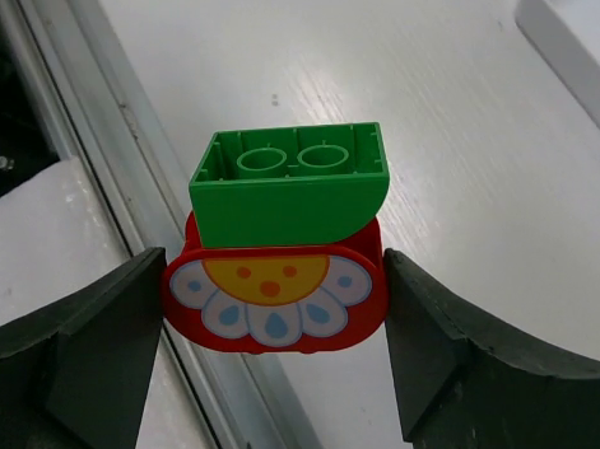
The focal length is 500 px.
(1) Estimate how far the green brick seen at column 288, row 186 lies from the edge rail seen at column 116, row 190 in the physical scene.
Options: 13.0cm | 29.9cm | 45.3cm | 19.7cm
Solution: 29.9cm
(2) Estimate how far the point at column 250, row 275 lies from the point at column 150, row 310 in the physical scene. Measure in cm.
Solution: 2.8cm
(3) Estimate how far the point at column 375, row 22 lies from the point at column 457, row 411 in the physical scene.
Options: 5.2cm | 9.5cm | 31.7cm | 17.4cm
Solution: 31.7cm
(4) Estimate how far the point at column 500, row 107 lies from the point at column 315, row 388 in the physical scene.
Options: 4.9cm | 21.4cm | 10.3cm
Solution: 21.4cm
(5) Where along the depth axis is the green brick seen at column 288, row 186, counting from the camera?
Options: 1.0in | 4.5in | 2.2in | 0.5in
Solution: 4.5in
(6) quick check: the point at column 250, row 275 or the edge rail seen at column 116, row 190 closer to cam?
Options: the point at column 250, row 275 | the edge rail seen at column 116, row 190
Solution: the point at column 250, row 275
